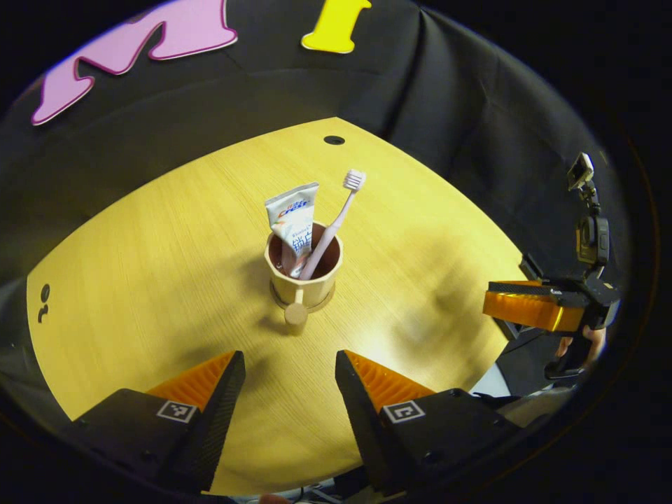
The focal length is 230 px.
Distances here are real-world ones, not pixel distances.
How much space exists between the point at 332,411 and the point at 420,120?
89.0 centimetres

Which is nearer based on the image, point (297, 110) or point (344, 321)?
point (344, 321)

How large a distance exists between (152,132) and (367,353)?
0.553 meters

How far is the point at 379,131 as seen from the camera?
0.706m

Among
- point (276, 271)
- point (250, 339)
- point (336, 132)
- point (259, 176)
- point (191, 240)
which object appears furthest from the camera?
point (336, 132)

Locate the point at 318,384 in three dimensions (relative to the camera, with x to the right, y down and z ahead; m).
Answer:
(-0.012, 0.188, 0.236)

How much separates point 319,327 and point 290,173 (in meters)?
0.334

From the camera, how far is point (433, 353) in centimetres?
28.1

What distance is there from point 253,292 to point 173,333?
0.138 meters

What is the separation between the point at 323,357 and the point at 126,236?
43.0 centimetres

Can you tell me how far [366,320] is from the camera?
29.5cm

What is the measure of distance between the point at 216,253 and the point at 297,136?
0.406 metres

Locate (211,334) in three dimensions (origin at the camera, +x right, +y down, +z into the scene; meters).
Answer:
(-0.160, 0.126, 0.243)

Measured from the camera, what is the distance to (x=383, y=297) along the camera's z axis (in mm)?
318

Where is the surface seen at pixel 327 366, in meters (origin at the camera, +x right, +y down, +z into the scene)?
(-0.003, 0.164, 0.252)

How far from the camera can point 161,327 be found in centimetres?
23.2

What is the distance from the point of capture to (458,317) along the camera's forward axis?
318 millimetres

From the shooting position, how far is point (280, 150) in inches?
18.20

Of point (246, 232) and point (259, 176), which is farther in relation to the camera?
point (259, 176)

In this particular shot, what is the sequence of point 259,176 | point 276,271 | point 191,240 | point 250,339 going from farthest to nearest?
point 259,176
point 191,240
point 250,339
point 276,271

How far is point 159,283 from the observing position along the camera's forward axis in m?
0.264

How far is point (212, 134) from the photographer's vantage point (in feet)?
1.202
